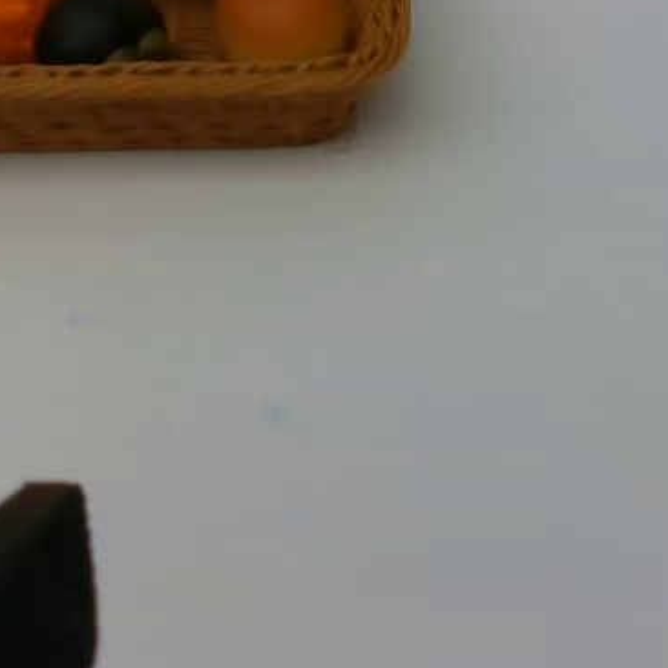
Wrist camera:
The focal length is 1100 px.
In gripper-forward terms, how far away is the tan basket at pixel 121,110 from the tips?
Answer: approximately 15.3 in
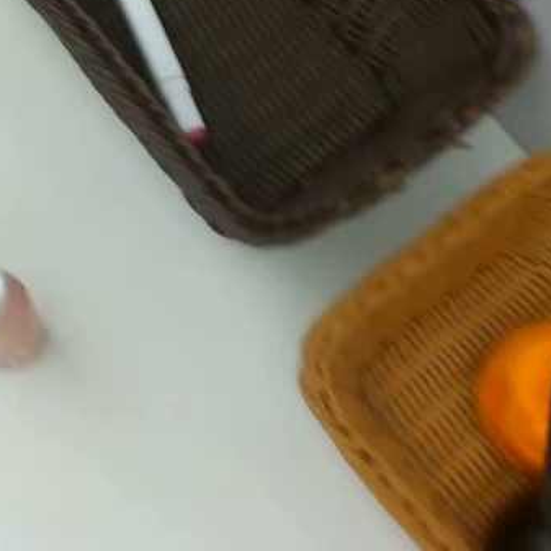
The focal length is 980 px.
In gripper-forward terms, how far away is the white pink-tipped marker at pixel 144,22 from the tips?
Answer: approximately 17.0 in
